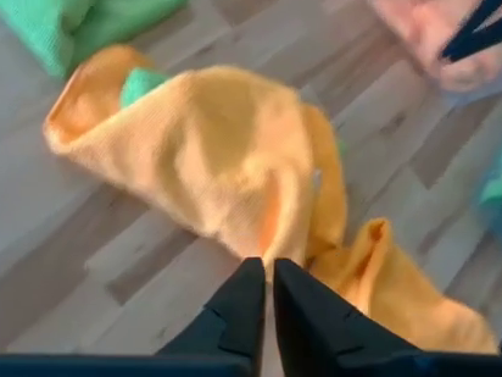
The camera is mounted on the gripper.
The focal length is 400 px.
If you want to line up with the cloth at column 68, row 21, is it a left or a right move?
The cloth at column 68, row 21? left.

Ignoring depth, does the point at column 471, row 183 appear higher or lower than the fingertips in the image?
In the image, the point at column 471, row 183 appears higher than the fingertips.

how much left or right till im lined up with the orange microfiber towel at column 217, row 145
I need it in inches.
1.0 inches left, roughly.

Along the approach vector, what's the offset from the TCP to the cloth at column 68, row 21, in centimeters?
Around 22.7 centimeters forward.

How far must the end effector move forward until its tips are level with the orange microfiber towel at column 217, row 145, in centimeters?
Around 20.0 centimeters to go.

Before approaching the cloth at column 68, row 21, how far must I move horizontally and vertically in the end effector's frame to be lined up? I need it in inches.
Move 5.3 inches left and 3.5 inches up.

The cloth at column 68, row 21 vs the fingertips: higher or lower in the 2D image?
The cloth at column 68, row 21 is higher in the 2D image.

